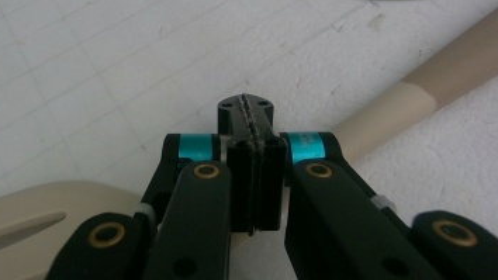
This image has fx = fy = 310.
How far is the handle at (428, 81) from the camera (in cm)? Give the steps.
True size ≈ 1.6 cm
Edges: (418, 67), (445, 105)
Size in pixels = √((445 - 418)² + (105 - 67)²) = 47 px
Distance from the camera = focal length × true size / size in pixels = 310 × 1.6 / 47 = 10.6 cm
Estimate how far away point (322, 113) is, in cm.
11.4
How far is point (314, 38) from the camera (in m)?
0.130
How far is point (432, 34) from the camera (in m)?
0.128
